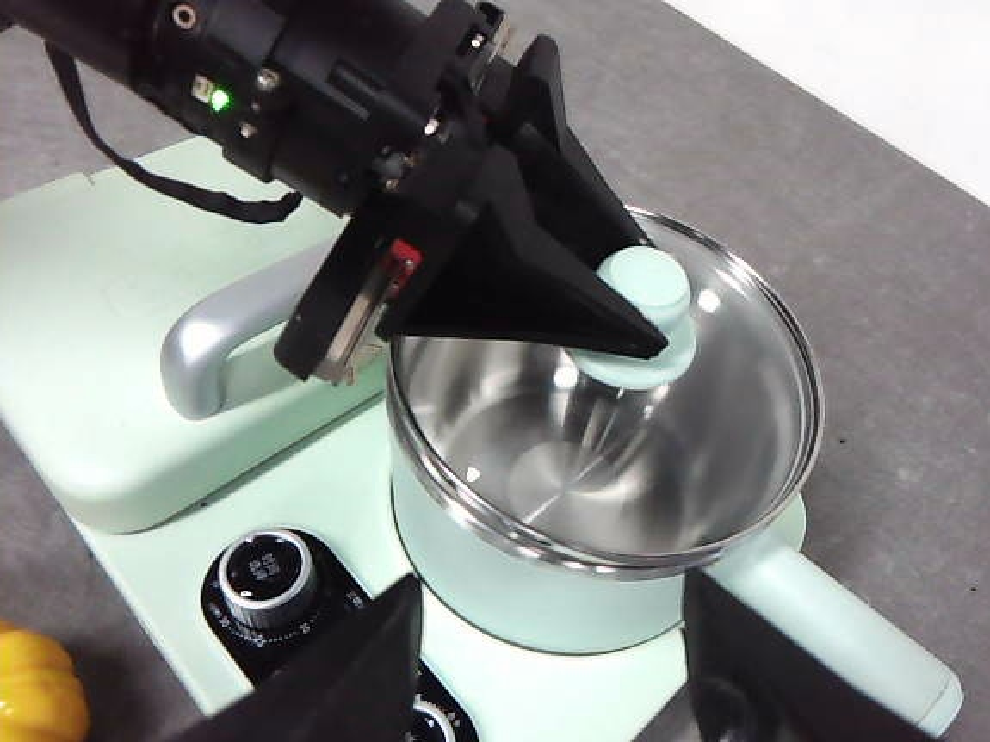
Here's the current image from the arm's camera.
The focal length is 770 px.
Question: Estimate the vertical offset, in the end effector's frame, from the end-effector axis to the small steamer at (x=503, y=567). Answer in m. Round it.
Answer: You'd move 0.07 meters down.

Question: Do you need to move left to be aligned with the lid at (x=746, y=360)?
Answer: no

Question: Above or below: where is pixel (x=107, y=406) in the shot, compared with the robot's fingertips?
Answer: Pixel (x=107, y=406) appears above the robot's fingertips in the shot.

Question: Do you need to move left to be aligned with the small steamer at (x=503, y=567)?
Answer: yes

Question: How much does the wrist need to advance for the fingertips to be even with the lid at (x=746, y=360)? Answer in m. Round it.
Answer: Still 0.19 meters.

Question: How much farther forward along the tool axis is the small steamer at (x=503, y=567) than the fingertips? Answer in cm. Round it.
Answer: The small steamer at (x=503, y=567) is 11 centimeters ahead.

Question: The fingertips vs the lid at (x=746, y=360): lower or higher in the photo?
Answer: In the photo, the fingertips appear lower than the lid at (x=746, y=360).

